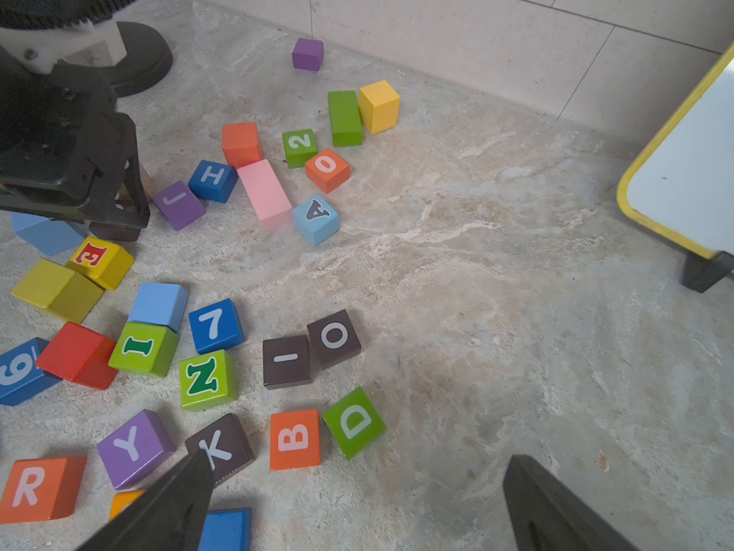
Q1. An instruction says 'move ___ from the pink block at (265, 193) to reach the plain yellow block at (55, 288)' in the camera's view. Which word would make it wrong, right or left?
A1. Right.

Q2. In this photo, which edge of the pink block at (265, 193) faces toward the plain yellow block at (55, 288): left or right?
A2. Left.

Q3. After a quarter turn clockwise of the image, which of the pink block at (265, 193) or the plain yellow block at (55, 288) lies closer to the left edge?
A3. The plain yellow block.

